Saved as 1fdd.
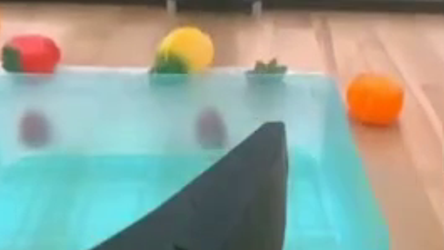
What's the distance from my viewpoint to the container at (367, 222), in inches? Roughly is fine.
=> Roughly 12 inches.
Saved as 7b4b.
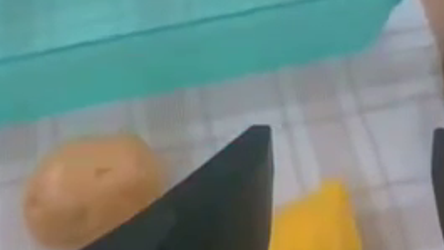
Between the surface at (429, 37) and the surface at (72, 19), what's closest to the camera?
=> Closer: the surface at (429, 37)
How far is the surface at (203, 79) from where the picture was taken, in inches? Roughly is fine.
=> Its depth is about 10 inches.
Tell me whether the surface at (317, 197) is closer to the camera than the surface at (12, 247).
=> Yes
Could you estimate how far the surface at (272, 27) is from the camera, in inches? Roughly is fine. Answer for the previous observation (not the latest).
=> About 26 inches from the camera.
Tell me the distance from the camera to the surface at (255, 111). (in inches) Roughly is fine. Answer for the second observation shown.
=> It's roughly 10 inches from the lens.
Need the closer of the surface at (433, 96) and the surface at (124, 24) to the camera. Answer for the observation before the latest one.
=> Looks like the surface at (433, 96).
